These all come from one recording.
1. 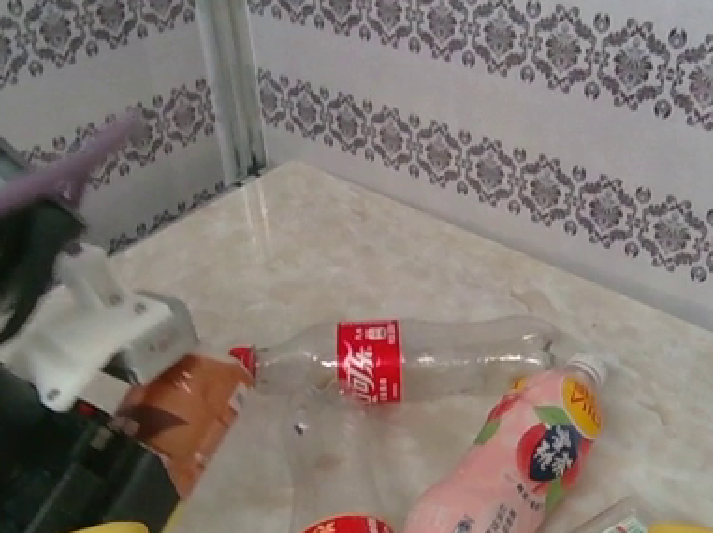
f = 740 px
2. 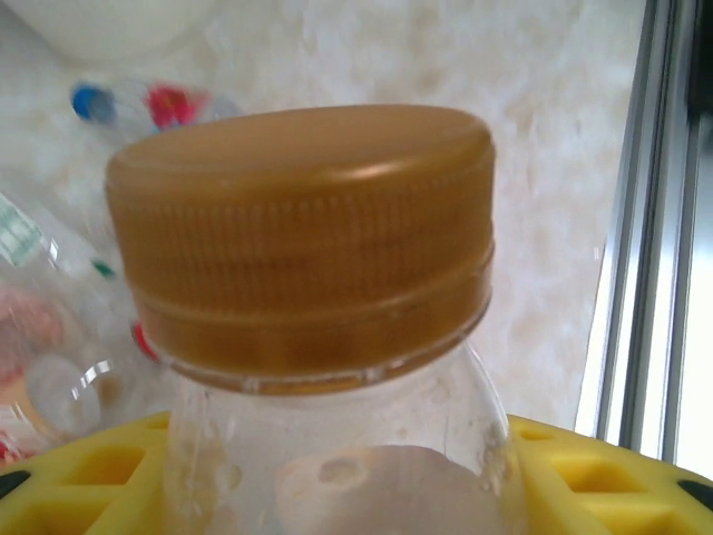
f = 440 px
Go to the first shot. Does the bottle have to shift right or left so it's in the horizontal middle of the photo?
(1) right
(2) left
2
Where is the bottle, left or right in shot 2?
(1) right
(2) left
2
